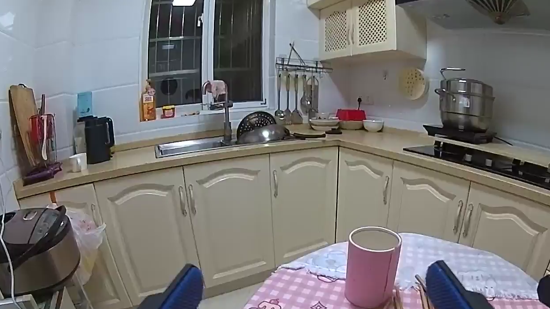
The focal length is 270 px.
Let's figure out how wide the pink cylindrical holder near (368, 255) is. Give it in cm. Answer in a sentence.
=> The estimated width of the pink cylindrical holder near (368, 255) is 7.5 centimetres.
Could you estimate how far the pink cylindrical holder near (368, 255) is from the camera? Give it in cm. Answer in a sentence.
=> The pink cylindrical holder near (368, 255) sits 37.2 centimetres from the camera.
